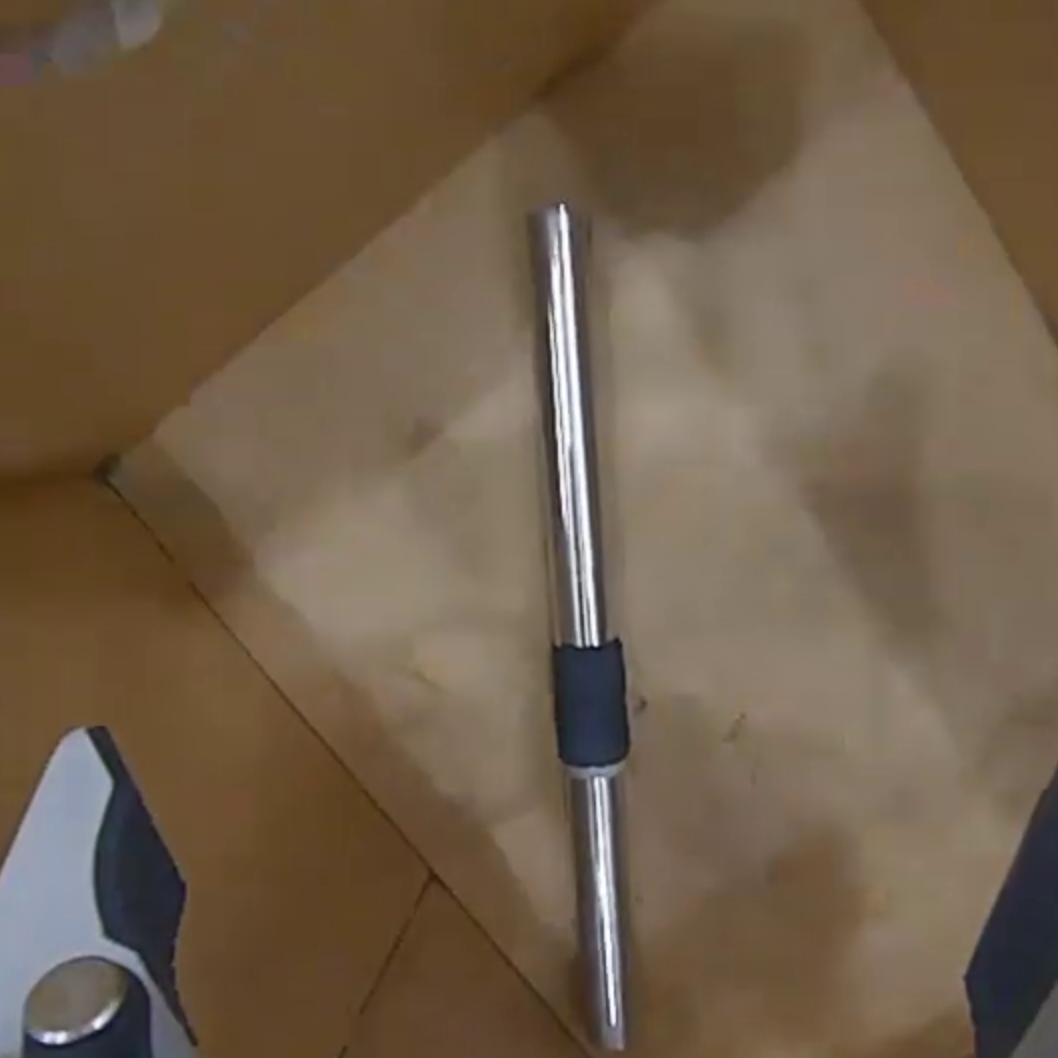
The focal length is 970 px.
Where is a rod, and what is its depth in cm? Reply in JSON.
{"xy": [571, 435], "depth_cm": 23.9}
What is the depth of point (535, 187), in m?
0.23
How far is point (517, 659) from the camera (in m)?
0.27
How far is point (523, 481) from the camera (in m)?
0.25
